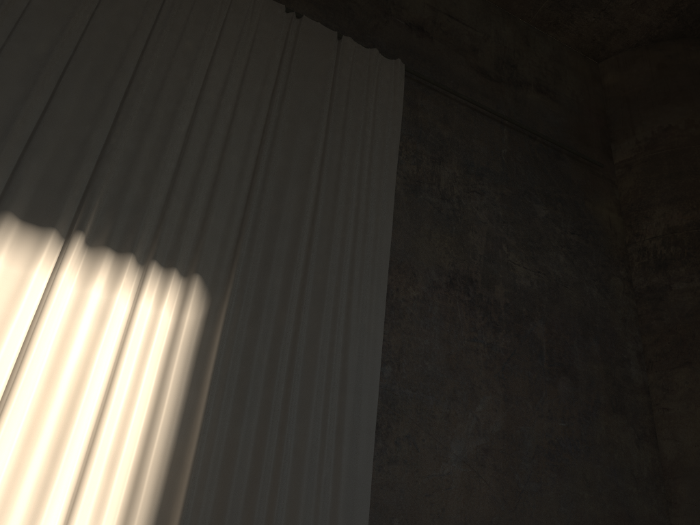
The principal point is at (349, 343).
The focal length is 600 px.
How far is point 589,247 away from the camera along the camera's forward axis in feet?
27.9

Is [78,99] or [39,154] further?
[78,99]

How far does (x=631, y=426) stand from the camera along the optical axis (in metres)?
7.36

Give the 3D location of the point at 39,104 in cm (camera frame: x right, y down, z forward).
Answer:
(-286, -220, 553)

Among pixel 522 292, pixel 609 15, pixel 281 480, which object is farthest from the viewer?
pixel 609 15

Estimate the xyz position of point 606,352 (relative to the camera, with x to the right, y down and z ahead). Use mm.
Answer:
(3295, 111, 7732)

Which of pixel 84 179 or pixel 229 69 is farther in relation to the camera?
pixel 229 69

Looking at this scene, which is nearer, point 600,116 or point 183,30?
point 183,30

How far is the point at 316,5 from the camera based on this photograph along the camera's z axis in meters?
8.10

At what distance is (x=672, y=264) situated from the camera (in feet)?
27.5

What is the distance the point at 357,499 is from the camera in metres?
5.27

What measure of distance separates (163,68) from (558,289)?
538 centimetres

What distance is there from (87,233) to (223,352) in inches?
60.6

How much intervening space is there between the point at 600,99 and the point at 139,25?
25.5ft

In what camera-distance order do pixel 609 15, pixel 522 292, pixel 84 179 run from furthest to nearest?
pixel 609 15
pixel 522 292
pixel 84 179

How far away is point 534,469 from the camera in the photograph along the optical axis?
6.44 metres

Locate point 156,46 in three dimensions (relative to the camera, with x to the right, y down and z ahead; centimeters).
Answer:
(-203, -312, 631)

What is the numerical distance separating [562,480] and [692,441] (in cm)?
195

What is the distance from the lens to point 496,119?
8821 mm

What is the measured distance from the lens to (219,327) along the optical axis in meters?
5.32

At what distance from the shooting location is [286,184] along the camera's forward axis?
635cm

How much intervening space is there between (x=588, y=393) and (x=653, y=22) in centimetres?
709

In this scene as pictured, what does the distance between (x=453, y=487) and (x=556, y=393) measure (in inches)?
78.5
